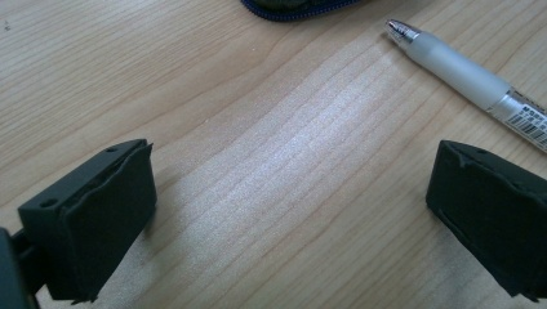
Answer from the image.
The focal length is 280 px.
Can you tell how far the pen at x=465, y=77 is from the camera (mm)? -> 109 millimeters
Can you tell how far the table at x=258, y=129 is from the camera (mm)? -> 108 millimeters
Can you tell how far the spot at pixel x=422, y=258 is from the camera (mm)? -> 91 millimeters
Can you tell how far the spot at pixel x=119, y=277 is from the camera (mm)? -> 88 millimeters
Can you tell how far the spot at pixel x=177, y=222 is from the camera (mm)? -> 95 millimeters
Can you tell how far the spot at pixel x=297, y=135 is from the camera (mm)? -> 107 millimeters
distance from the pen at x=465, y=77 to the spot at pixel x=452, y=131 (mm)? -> 22 millimeters
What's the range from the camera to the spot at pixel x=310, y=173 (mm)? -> 102 millimeters
